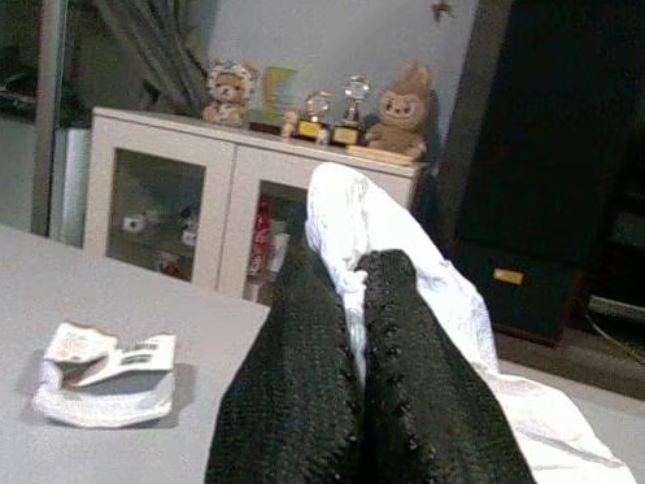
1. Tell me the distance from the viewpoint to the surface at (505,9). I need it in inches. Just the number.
35.9
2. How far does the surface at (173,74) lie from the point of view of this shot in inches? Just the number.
52.5
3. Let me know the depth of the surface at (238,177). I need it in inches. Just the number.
40.9
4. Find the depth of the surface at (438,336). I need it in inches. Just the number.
2.7
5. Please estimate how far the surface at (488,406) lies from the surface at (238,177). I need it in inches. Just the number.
39.5
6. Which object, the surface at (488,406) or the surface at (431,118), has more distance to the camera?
surface at (431,118)
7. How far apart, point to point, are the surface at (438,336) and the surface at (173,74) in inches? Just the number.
55.1
